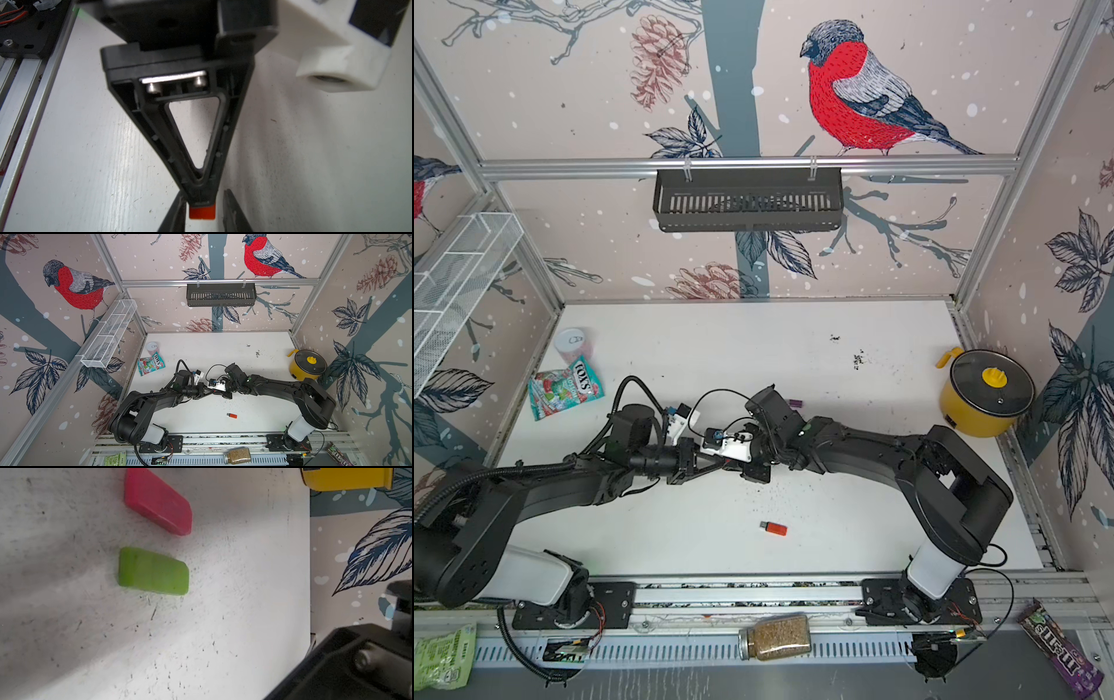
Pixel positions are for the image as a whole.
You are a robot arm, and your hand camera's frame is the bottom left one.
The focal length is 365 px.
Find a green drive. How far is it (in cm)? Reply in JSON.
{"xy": [154, 570], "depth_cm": 18.8}
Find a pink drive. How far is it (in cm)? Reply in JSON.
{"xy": [158, 499], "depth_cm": 18.8}
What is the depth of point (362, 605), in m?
0.685
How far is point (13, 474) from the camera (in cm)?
12.2
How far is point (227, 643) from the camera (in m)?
0.304
